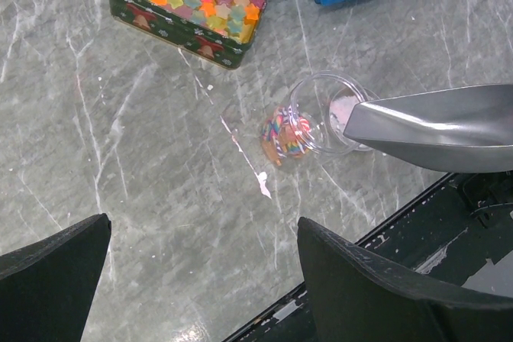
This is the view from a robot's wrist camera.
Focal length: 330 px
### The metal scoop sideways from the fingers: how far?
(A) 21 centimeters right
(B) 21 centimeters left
(A) 21 centimeters right

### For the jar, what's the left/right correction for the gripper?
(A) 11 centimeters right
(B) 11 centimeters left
(A) 11 centimeters right

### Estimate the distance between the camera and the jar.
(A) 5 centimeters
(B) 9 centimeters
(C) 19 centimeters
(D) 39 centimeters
(D) 39 centimeters

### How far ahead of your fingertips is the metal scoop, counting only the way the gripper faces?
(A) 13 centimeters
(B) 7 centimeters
(A) 13 centimeters

